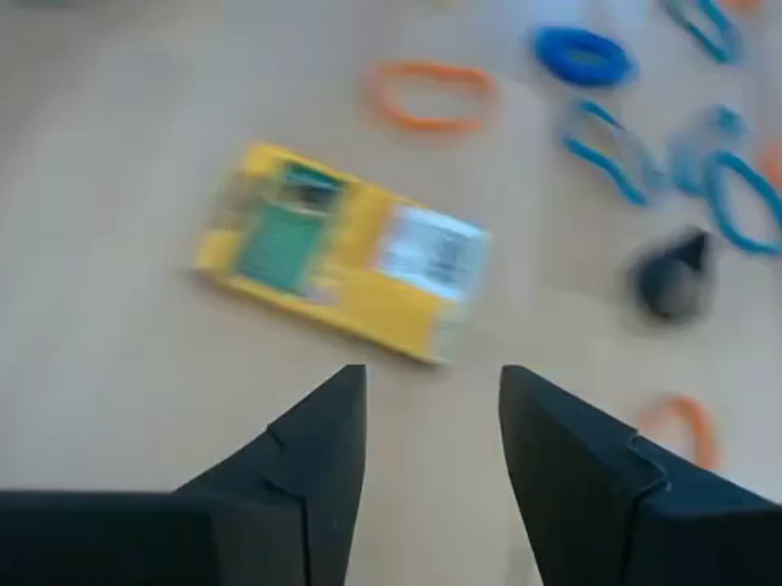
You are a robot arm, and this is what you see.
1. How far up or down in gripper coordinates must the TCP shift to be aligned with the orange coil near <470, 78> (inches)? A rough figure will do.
The gripper's vertical error to the orange coil near <470, 78>, expressed in its own frame, is 3 inches up.
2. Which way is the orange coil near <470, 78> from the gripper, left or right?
In this image, the orange coil near <470, 78> sits on the gripper's right.
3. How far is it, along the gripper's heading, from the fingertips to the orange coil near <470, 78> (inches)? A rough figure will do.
Along where the gripper points, the separation between its tips and the orange coil near <470, 78> is 9 inches.
